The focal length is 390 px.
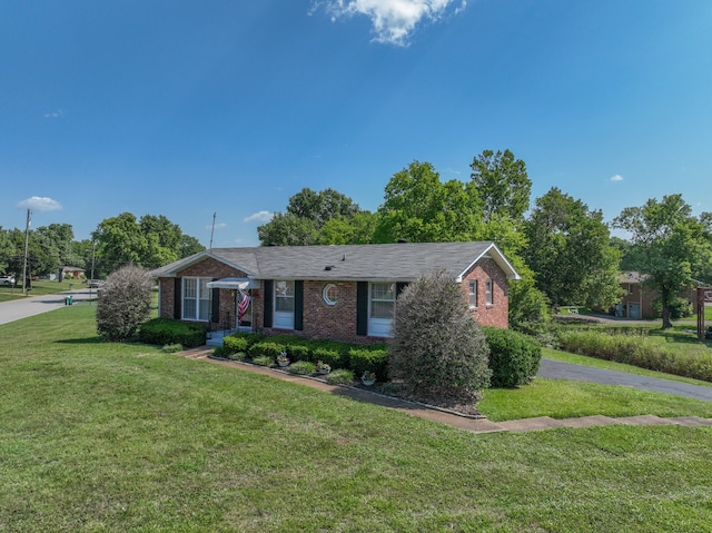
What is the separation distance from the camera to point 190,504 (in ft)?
14.8

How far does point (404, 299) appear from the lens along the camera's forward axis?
10.0 m

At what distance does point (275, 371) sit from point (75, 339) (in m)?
11.5

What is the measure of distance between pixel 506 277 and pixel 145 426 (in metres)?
15.7

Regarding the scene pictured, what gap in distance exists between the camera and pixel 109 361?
12.2 m

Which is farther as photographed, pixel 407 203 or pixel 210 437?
pixel 407 203

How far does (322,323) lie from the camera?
1455 cm

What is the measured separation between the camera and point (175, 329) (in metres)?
15.6

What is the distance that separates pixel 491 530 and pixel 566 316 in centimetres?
4364

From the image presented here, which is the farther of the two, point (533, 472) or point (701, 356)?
point (701, 356)

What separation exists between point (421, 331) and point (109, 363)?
9420 mm

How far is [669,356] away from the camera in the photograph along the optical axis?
17.8 m

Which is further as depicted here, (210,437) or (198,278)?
(198,278)

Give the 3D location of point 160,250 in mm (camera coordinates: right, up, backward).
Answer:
(-26817, 2139, -53844)

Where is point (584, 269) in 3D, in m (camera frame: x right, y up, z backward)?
(20.48, -0.30, -35.12)

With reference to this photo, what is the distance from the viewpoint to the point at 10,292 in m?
53.5

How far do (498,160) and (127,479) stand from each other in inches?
1471

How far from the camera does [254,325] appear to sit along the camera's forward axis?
1597 cm

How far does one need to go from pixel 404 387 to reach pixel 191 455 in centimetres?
545

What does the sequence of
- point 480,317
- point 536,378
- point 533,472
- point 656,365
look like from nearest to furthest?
point 533,472
point 536,378
point 480,317
point 656,365

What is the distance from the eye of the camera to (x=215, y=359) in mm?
13430

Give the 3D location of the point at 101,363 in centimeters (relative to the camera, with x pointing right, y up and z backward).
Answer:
(-762, -290, -1176)

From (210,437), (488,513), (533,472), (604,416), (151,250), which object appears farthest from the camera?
(151,250)
